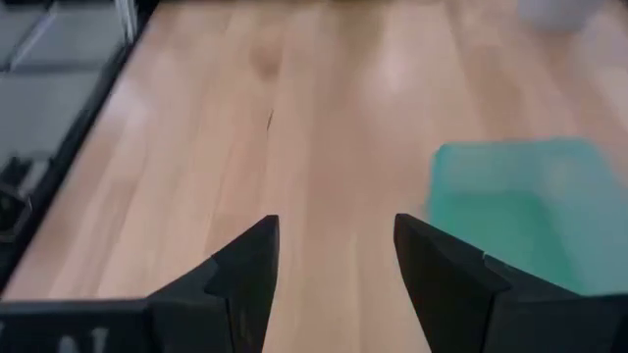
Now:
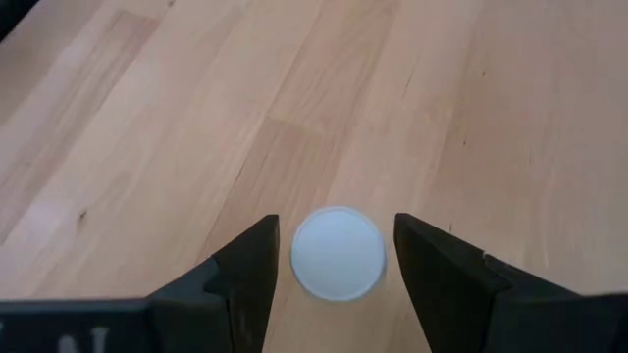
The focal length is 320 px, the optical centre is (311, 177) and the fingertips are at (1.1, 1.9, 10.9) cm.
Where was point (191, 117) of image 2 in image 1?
[172, 229]
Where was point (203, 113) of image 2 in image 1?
[178, 224]
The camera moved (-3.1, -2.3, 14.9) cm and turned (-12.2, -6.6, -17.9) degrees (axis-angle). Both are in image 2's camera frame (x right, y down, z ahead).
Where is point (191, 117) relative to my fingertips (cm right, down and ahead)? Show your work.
Match in image 1: (172, 229)
Lens distortion: small
Without the rotation = (172, 229) rotated by (12.2, 6.6, 17.9) degrees = (215, 123)
Parallax in x = 215 - 191 = 24 px
Pixels from centre = 215 - 311 = -96 px
Depth = (focal length · move right - pixels from centre · move ahead) / parallax = (320 · (-3.1) - (-96) · 14.9) / 24 = (-992 - (-1430.4)) / 24 = 438.4 / 24 = 18.3 cm
Right of the camera = (x - centre x) · depth / focal length = (191 - 311) · 18.3 / 320 = -6.9 cm
Down from the camera = (y - centre y) · depth / focal length = (117 - 177) · 18.3 / 320 = -3.4 cm
From the fingertips = (right, down, depth) - fingertips = (-6.9, -3.4, 18.3) - (1.1, 1.9, 10.9) = (-8.0, -5.3, 7.4) cm
Between the fingers? no
